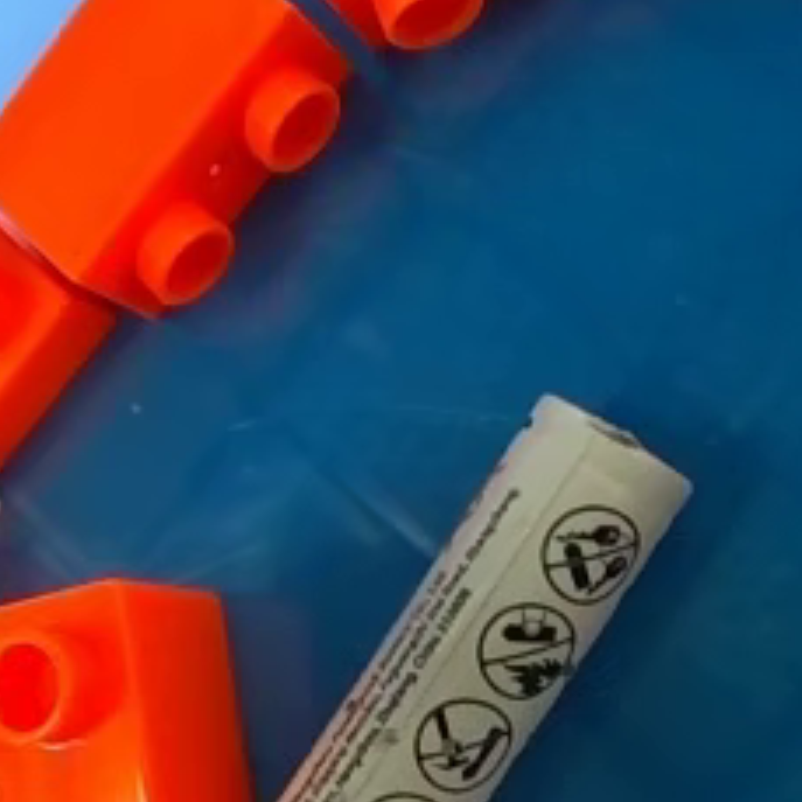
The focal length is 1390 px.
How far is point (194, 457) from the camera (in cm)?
13.1
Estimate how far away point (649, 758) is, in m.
0.110
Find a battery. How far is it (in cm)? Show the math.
Pixel: (499, 628)
Opposite edges: (383, 644), (527, 738)
Size in pixels = √((527 − 383)² + (738 − 644)²) = 172 px
True size ≈ 1.3 cm
Distance = focal length × true size / size in pixels = 1390 × 1.3 / 172 = 10.5 cm
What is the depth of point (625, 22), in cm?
11.9
